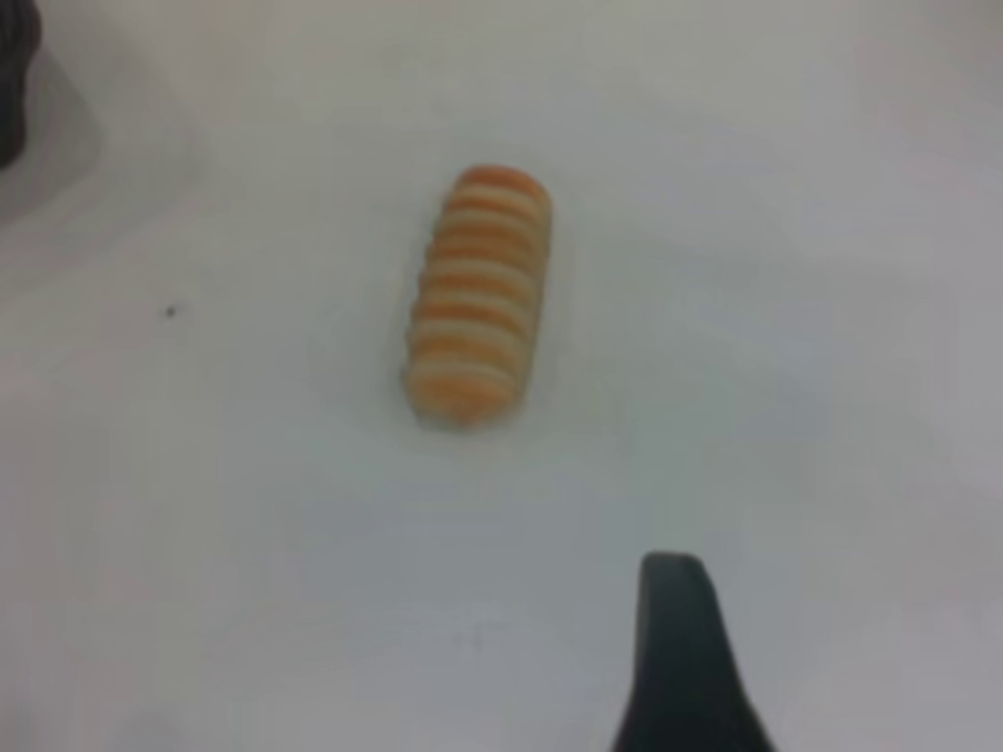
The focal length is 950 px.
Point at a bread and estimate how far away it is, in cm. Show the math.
Location: (478, 300)
Opposite edges: (417, 286), (541, 305)
Apparent size = √((541 - 417)² + (305 - 286)²) = 125 px
Real size ≈ 6.5 cm
Depth = focal length · real size / apparent size = 950 · 6.5 / 125 = 49.4 cm
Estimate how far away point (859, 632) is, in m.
0.448
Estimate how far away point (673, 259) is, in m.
0.537
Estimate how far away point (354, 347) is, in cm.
50.6
